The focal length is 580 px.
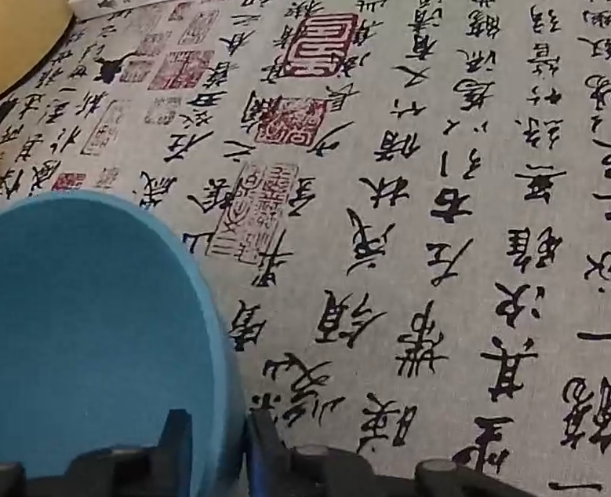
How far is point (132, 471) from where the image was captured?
8.9 centimetres

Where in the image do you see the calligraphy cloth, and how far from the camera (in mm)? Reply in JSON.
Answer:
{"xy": [529, 191], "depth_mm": 224}

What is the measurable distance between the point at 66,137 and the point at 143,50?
79 millimetres

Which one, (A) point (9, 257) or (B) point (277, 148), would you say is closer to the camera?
(A) point (9, 257)

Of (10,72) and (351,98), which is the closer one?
(351,98)

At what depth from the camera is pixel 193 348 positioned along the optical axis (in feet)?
0.557

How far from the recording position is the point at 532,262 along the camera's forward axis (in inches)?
8.19

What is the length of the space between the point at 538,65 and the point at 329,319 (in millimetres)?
162

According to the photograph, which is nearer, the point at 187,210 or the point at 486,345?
the point at 486,345

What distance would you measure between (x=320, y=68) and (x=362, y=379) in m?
0.168

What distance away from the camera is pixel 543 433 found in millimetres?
174

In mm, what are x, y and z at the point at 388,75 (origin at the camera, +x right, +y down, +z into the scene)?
(43, -85, 280)

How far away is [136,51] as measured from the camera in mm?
355

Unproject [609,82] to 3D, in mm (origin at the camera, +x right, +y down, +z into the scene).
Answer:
(146, -79, 243)

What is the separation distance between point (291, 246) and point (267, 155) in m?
0.054

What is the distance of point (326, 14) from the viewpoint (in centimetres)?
32.1

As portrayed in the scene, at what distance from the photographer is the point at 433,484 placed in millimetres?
83

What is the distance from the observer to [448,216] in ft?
0.750
